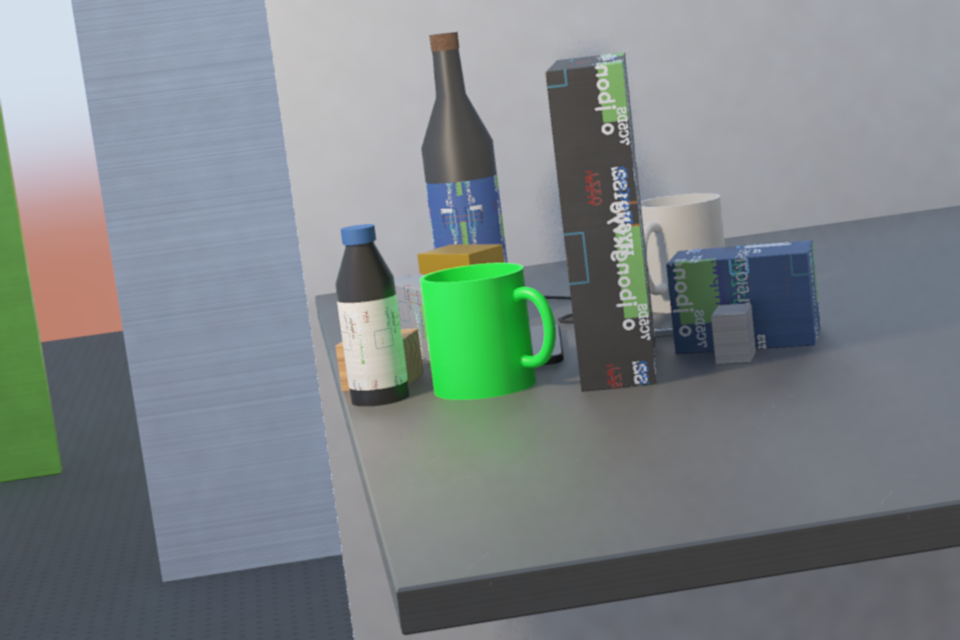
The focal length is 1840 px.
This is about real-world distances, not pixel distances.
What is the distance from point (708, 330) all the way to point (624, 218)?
0.175m

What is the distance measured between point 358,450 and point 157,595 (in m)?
1.929

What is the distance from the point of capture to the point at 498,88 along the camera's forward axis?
223.2cm

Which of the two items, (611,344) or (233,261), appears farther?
(233,261)

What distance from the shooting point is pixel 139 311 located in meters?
3.257

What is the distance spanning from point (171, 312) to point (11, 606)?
0.610 metres

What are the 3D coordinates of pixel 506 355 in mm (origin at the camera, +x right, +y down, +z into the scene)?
(23, 30, 1574)

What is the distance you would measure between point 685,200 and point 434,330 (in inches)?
17.10

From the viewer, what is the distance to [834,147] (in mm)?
2298

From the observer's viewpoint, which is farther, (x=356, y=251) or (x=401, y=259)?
(x=401, y=259)

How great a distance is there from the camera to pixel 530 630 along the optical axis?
2350mm

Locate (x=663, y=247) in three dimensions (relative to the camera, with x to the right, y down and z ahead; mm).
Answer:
(184, -73, 1844)

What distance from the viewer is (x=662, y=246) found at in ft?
6.051

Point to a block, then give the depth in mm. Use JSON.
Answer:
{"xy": [733, 334], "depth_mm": 1583}

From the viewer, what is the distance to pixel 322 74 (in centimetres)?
220.2

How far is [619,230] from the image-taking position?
152.5cm

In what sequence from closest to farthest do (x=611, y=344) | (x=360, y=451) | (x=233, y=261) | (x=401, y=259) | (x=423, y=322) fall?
(x=360, y=451)
(x=611, y=344)
(x=423, y=322)
(x=401, y=259)
(x=233, y=261)

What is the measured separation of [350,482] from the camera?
2.288 metres
